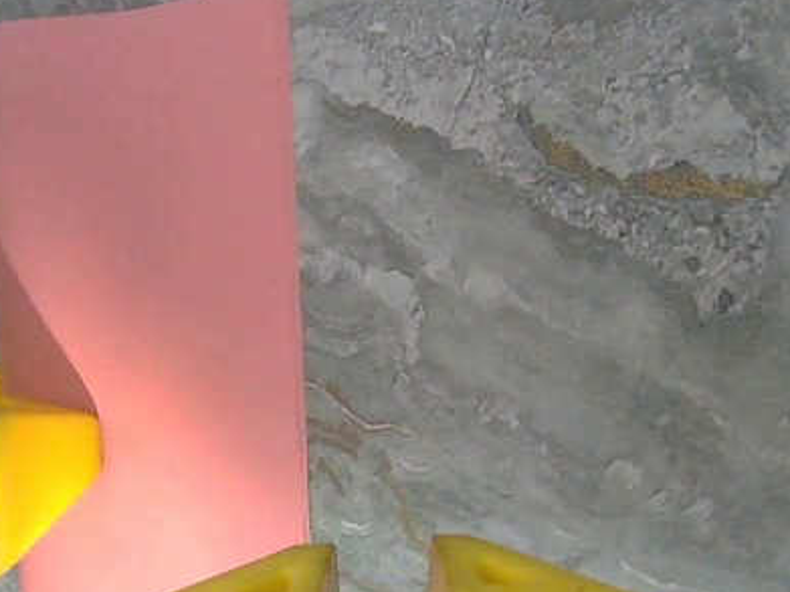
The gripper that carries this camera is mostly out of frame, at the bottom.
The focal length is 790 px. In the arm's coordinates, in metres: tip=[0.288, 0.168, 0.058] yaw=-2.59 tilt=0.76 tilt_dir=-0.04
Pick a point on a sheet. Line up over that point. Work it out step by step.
Sheet: pixel (152, 259)
Spot straight below the gripper: (554, 484)
Error right in the image: about -0.101 m
Error up in the image: about 0.038 m
Image right, in the arm's axes = (cos(yaw), sin(yaw)) = (cos(-2.59), sin(-2.59)) = (-0.852, -0.524)
Image up, in the arm's axes = (-sin(yaw), cos(yaw)) = (0.524, -0.852)
Move = error right * image right + error up * image up = -0.101 * (-0.852, -0.524) + 0.038 * (0.524, -0.852) = (0.106, 0.021) m
Goal = tip + move = (0.288, 0.168) + (0.106, 0.021) = (0.394, 0.189) m
Distance to move = sqrt(0.106^2 + 0.021^2) = 0.108 m
Lined up already (within 0.02 m)? 0.108 >= 0.02, so no
